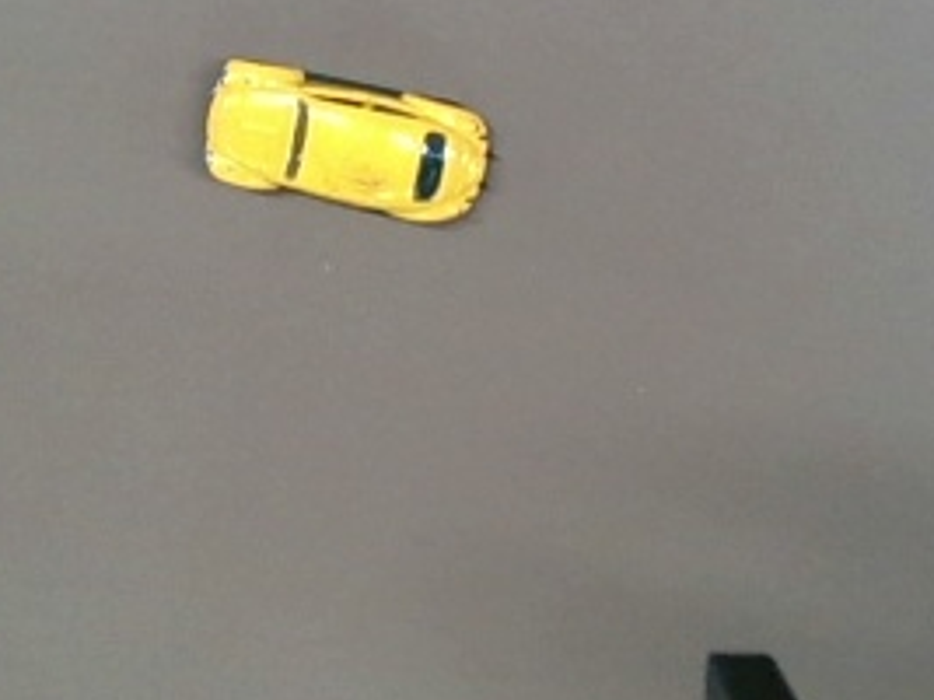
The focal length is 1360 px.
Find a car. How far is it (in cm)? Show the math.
Pixel: (348, 141)
Endpoints: (209, 117), (487, 171)
Span in the image = sqrt((487 - 209)^2 + (171 - 117)^2) = 283 px
Physical span: about 10.5 cm
Distance = focal length * physical span / span in the image = 1360 * 10.5 / 283 = 50.5 cm
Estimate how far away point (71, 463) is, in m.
0.551
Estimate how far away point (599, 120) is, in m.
0.519
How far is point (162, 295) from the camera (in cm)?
53.9
